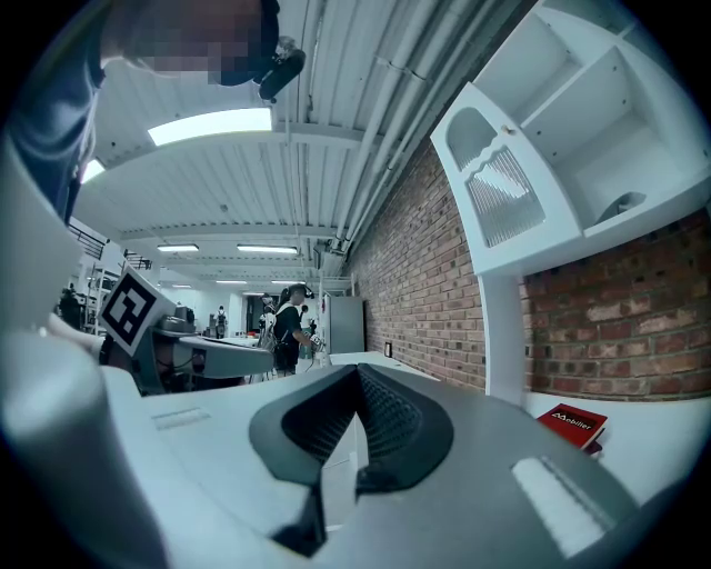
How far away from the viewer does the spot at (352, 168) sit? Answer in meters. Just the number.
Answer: 1.807
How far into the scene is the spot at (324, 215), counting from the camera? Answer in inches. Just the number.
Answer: 107.1
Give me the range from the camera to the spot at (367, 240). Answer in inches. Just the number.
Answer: 99.7
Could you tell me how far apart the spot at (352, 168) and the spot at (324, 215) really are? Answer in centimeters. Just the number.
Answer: 106.4
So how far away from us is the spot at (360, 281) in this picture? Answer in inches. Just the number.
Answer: 112.1
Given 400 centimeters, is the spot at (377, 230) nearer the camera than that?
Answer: Yes.
